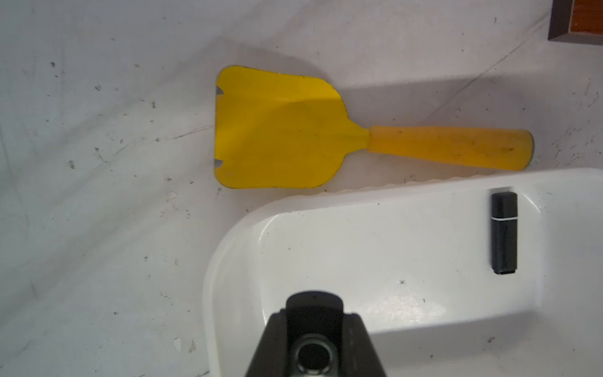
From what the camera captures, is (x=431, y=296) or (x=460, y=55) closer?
(x=460, y=55)

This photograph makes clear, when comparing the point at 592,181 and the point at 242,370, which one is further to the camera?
the point at 242,370

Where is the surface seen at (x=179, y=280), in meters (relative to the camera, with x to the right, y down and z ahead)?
(-0.089, 0.063, 0.216)

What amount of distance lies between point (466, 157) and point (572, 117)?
10.2cm

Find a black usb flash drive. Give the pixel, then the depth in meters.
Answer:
[505,242], 0.195 meters

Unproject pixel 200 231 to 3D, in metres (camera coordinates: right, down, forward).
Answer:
(-0.072, 0.028, 0.209)

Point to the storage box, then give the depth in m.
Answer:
(598, 182), 0.137 m

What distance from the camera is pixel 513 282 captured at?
0.687ft

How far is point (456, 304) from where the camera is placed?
0.213 m

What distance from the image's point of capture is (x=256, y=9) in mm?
183

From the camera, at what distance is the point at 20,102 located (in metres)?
0.196

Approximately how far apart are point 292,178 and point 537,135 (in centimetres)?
18.4

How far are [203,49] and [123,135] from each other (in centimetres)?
7.8

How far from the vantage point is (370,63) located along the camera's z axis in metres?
0.186

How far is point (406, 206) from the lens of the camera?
0.199 metres

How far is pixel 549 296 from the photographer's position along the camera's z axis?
0.693ft

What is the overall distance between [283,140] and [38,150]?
16.8 cm

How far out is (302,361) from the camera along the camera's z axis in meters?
0.086

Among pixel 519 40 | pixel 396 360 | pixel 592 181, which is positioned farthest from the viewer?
pixel 396 360
